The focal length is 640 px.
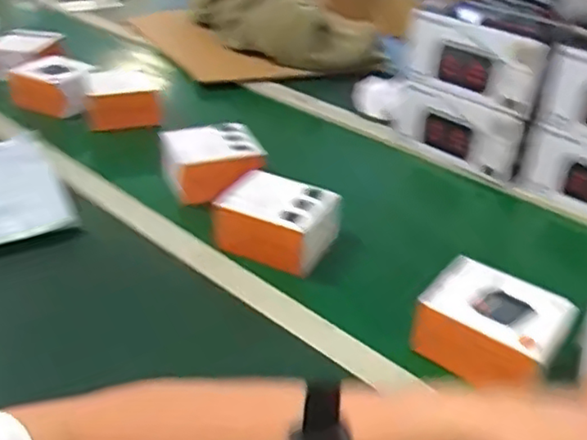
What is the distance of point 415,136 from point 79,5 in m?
0.996

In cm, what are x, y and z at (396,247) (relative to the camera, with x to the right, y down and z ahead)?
(17.0, 4.5, 106.2)

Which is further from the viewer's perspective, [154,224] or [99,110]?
[99,110]

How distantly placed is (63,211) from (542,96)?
0.611 m

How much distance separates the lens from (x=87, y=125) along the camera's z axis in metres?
1.054

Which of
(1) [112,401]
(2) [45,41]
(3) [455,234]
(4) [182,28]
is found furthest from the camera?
(4) [182,28]

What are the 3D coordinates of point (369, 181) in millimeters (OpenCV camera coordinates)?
(124, -63, 1047)

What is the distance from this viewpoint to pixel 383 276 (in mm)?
1074

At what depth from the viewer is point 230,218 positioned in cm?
72.6

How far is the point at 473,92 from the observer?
2.869 ft

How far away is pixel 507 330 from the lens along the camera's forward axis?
57.7cm

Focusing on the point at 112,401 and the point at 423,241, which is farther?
the point at 423,241

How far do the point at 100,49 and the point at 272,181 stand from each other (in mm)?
738

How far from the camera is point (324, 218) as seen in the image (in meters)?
0.729

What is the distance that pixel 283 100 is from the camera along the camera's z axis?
1087 mm

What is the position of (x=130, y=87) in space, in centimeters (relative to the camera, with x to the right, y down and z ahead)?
(-26.7, -21.8, 104.4)

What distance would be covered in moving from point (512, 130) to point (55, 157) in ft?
2.046

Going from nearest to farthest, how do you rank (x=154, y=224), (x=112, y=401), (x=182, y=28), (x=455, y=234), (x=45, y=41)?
(x=112, y=401)
(x=154, y=224)
(x=455, y=234)
(x=45, y=41)
(x=182, y=28)

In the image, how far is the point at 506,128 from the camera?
86.1cm

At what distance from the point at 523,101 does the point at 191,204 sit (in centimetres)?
45.3

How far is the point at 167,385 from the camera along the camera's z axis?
405mm

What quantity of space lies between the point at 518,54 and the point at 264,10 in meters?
0.559

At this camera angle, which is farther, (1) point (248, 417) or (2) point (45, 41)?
(2) point (45, 41)
